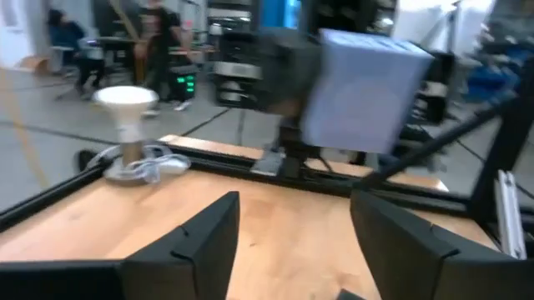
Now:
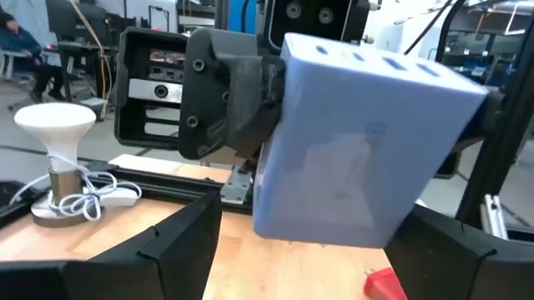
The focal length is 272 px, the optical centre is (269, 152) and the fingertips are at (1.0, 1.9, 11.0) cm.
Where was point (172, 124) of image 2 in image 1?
[242, 93]
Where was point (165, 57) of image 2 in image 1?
[239, 47]
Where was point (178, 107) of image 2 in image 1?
[252, 80]
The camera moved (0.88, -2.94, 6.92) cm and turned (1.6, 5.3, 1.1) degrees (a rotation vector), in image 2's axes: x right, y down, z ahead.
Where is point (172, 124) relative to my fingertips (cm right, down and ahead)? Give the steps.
Match in image 1: (242, 93)
Lens distortion: small
With the camera's turn undone = (242, 93) rotated by (-1.6, -5.3, -1.1) degrees = (215, 101)
Parallax in x = 215 − 172 = 43 px
Pixels from centre = 215 − 269 = -54 px
Depth = (focal length × move right − pixels from centre × move ahead) / parallax = (272 × 0.88 − (-54) × 6.92) / 43 = (239.36 − (-373.68)) / 43 = 613.04 / 43 = 14.3 cm
Right of the camera = (x − centre x) × depth / focal length = (172 − 269) × 14.3 / 272 = -5.1 cm
Down from the camera = (y − centre y) × depth / focal length = (124 − 152) × 14.3 / 272 = -1.5 cm
Offset = (right, down, depth) − fingertips = (-5.1, -1.5, 14.3) − (1.0, 1.9, 11.0) = (-6.1, -3.4, 3.3) cm
Is that point where the fingertips would close? no
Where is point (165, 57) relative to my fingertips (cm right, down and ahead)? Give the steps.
Match in image 1: (239, 47)
Lens distortion: small
With the camera's turn undone = (239, 47) rotated by (-1.6, -5.3, -1.1) degrees = (212, 55)
Parallax in x = 212 − 165 = 47 px
Pixels from centre = 212 − 269 = -57 px
Depth = (focal length × move right − pixels from centre × move ahead) / parallax = (272 × 0.88 − (-57) × 6.92) / 47 = (239.36 − (-394.44)) / 47 = 633.8 / 47 = 13.5 cm
Right of the camera = (x − centre x) × depth / focal length = (165 − 269) × 13.5 / 272 = -5.2 cm
Down from the camera = (y − centre y) × depth / focal length = (57 − 152) × 13.5 / 272 = -4.7 cm
Offset = (right, down, depth) − fingertips = (-5.2, -4.7, 13.5) − (1.0, 1.9, 11.0) = (-6.2, -6.6, 2.5) cm
Is that point where the fingertips would close? no
